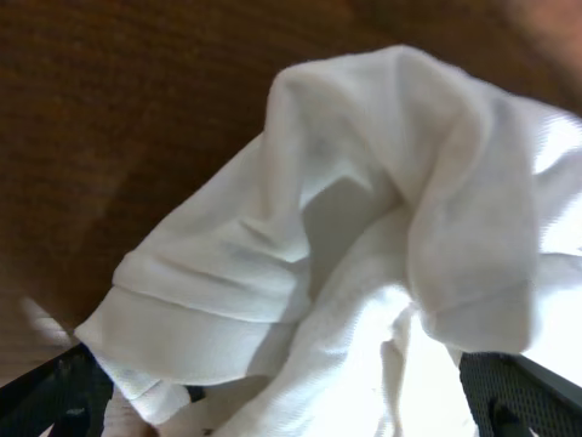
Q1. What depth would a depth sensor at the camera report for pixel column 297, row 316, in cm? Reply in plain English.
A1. Close to 8.5 centimeters.

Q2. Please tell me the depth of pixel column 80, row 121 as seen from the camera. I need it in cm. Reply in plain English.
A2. I'd estimate 7.6 centimeters.

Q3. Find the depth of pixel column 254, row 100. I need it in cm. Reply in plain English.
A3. Roughly 8.6 centimeters.

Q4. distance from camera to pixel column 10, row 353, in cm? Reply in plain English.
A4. The camera is 8.9 centimeters from pixel column 10, row 353.

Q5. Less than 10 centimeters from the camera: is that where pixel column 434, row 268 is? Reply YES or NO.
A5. YES.

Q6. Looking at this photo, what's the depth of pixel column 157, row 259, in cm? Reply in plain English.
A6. The camera is 7.6 centimeters from pixel column 157, row 259.

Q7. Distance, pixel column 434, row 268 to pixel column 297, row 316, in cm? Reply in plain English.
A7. It comes to 3.1 centimeters.

